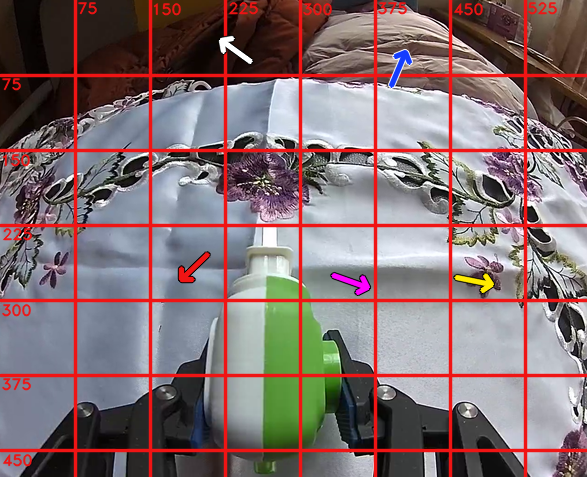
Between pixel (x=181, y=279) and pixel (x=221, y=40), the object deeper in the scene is pixel (x=221, y=40).
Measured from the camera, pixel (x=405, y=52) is 0.331 m away.
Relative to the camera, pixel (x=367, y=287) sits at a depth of 0.135 m.
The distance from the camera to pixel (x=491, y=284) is 0.134 m.
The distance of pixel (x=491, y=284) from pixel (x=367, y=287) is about 0.079 m.
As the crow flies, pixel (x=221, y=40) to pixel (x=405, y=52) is 0.294 m.
